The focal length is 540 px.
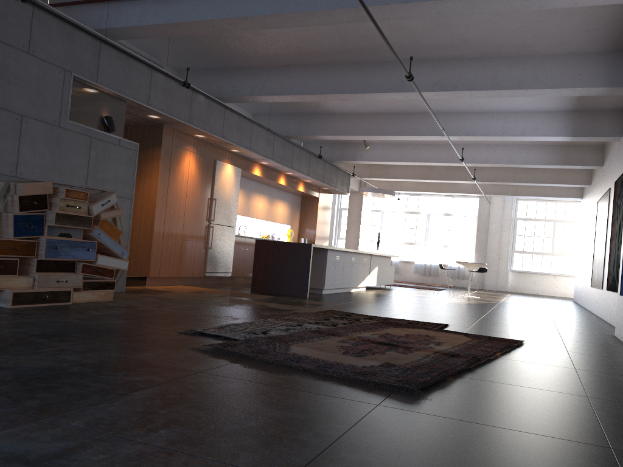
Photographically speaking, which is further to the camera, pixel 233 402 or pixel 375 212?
pixel 375 212

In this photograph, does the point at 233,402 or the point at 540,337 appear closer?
the point at 233,402

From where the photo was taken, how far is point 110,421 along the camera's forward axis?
222 cm

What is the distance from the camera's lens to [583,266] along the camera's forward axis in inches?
626

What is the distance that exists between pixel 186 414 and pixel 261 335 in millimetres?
2252

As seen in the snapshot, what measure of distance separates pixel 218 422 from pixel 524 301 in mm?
13630

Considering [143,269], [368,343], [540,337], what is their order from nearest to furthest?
[368,343] → [540,337] → [143,269]

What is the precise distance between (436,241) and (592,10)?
53.4 feet

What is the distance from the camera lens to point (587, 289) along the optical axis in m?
14.2

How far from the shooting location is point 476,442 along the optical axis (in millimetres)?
2366

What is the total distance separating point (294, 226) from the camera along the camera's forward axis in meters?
15.4

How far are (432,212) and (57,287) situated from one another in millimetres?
18474

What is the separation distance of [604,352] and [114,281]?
5.60 meters

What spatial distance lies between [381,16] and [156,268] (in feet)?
18.2

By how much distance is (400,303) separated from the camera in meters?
10.1

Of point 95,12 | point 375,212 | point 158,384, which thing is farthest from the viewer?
point 375,212

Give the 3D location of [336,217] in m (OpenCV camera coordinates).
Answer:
(0.07, -1.22, 24.09)

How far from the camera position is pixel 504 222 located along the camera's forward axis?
71.0 ft

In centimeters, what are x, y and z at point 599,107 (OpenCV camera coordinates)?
(494, -256, 1005)

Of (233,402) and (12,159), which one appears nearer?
(233,402)

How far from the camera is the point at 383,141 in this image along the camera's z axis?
1450cm

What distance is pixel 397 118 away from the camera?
11577mm

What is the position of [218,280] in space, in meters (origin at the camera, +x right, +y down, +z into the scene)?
(-2.37, 0.71, 11.03)
